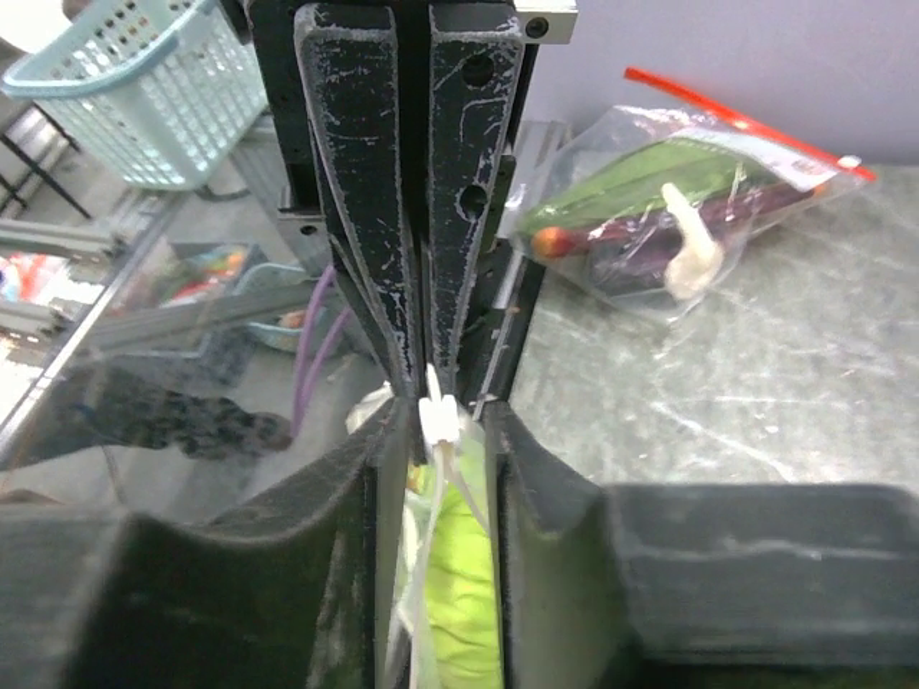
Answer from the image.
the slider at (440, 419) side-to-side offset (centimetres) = 0.6 to the left
